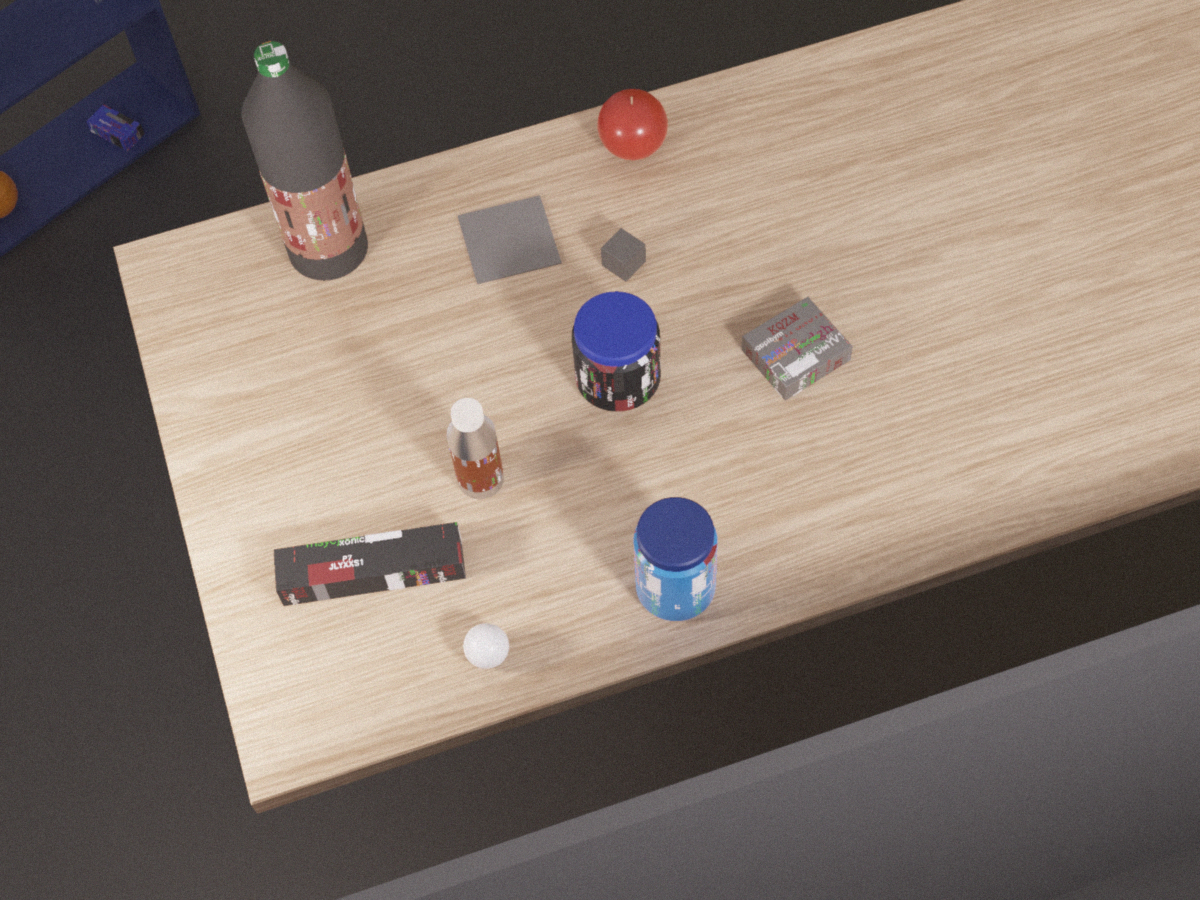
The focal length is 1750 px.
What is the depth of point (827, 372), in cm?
180.8
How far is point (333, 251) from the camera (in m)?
1.854
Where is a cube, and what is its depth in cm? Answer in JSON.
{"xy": [623, 254], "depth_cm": 185.5}
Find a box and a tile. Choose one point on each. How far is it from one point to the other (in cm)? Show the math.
Box: pixel (796, 348), depth ≈ 179.7 cm
Tile: pixel (509, 239), depth ≈ 190.9 cm
Offset across the image ≈ 32.5 cm
Depth offset = 190.9 − 179.7 = 11.2 cm
Total distance = √(offset across the image² + depth offset²) = √(32.5² + 11.2²) = 34.4 cm
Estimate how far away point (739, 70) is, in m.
2.015
